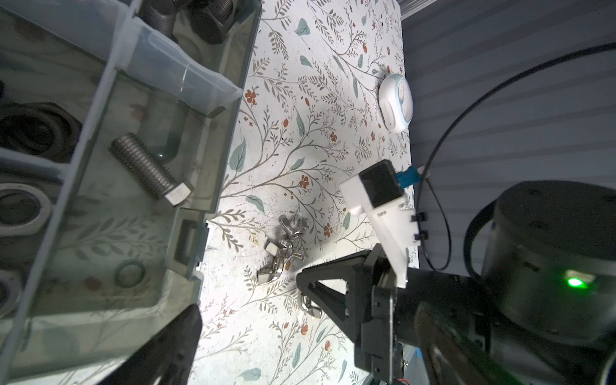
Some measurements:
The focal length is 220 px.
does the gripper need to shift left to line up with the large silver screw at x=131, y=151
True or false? true
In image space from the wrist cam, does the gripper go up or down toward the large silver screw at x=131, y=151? Up, in the camera frame.
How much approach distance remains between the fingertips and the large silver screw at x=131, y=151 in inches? 2.8 inches from the fingertips.
